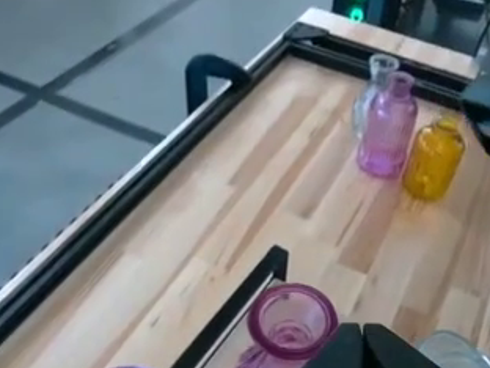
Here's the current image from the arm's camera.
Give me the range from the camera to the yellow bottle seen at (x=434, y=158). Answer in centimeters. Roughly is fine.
Looks like 61 cm.
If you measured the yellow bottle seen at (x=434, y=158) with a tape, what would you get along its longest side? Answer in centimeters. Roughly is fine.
Around 11 cm long.
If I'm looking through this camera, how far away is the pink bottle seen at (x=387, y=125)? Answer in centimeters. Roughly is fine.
Around 62 cm.
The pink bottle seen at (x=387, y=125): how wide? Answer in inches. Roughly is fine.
Probably around 2 in.
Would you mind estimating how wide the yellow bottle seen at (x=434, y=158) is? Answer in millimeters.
Probably around 60 mm.
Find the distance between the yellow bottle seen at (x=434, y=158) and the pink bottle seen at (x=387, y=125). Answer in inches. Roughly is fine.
Roughly 3 in in a straight line.
